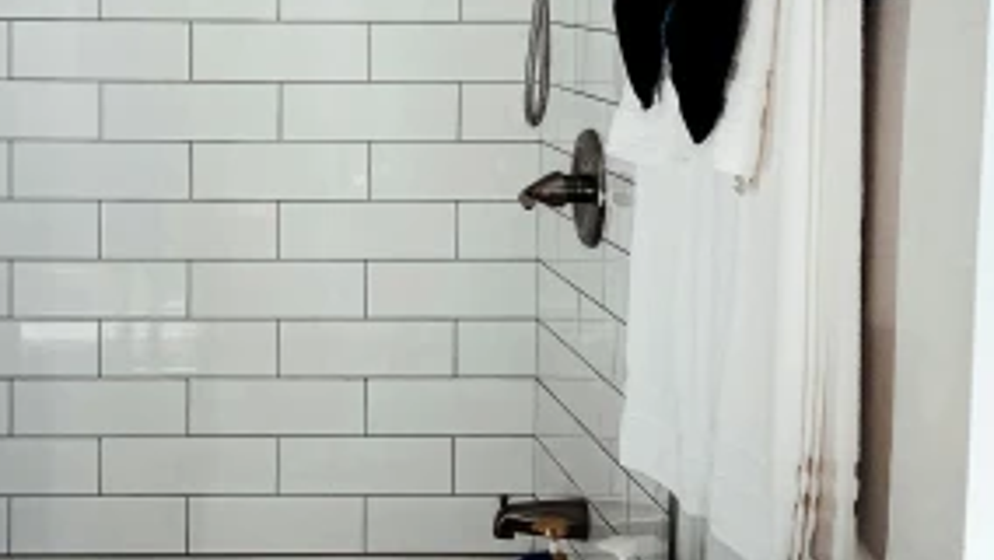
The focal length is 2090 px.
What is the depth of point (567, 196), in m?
3.08
